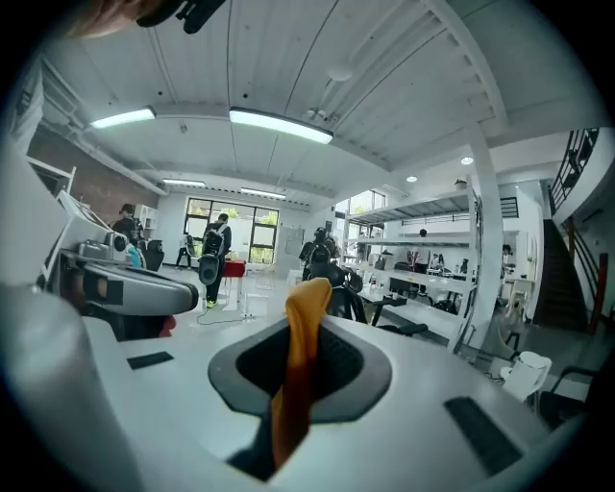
[request] Give me the direct distance from the spot at pixel x=387, y=327 to the spot at pixel x=205, y=166.
a. 4.57 m
b. 2.22 m
c. 1.08 m
[reply] a
[request] Estimate depth: the spot at pixel x=265, y=218.
a. 15.76 m
b. 5.27 m
c. 9.11 m
[reply] b
[request] is the spot at pixel x=223, y=165 nearer to camera compared to the spot at pixel x=407, y=293
a. No
b. Yes
[reply] a
[request] What's farther from the viewpoint: the spot at pixel x=205, y=166 or the spot at pixel x=387, y=327?
a. the spot at pixel x=205, y=166
b. the spot at pixel x=387, y=327
[reply] a
[request] Give the 3D distance separating the spot at pixel x=407, y=293 and the spot at pixel x=387, y=301.
a. 0.92 m
b. 0.42 m
c. 0.09 m
d. 0.19 m
[reply] a
[request] What depth would a depth sensor at the camera report for the spot at pixel x=387, y=301?
a. 1.47 m
b. 0.71 m
[reply] a
